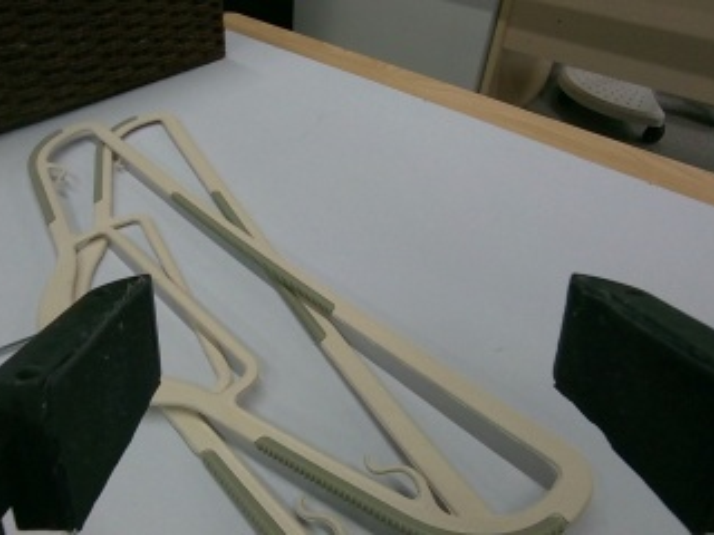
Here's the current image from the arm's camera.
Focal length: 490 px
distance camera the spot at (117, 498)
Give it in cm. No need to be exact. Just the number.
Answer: 18
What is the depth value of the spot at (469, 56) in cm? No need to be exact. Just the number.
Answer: 146
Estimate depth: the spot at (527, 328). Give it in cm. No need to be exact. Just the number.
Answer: 27
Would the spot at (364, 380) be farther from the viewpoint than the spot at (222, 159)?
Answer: No.
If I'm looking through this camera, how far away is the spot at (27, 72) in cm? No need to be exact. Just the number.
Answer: 36
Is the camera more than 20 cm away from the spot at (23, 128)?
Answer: Yes.
